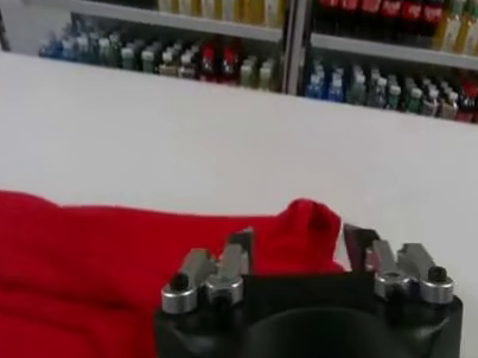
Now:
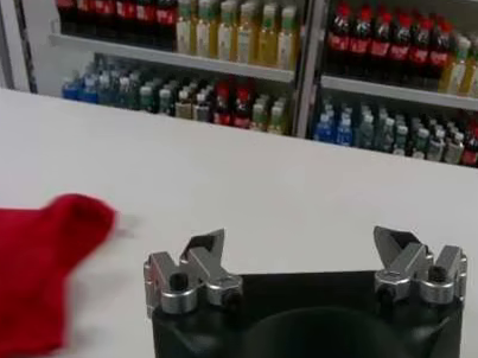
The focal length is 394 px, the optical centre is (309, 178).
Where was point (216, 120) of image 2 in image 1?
[202, 83]
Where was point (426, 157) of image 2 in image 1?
[420, 115]
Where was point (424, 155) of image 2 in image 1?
[417, 115]
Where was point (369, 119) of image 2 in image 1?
[361, 79]
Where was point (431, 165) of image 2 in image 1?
[426, 122]
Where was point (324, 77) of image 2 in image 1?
[314, 35]
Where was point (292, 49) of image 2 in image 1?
[279, 6]
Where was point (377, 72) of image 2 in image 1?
[369, 30]
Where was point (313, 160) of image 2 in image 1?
[301, 117]
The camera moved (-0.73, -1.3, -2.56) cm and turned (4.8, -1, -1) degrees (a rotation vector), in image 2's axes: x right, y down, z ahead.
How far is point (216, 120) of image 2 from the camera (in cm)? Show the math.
Same point in image 1: (202, 83)
Lens distortion: small
With the camera's turn undone = (202, 83) rotated by (-4.8, 1, 1) degrees = (212, 116)
Parallax in x = 212 - 216 = -4 px, too small to triangulate
Depth by eye ≈ 150.9 cm
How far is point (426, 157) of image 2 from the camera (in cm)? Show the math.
Same point in image 1: (420, 115)
Lens distortion: small
With the camera's turn undone = (420, 115) rotated by (-4.8, 1, 1) degrees = (427, 150)
Parallax in y = 150 - 157 = -7 px, too small to triangulate
Depth by eye ≈ 154.1 cm
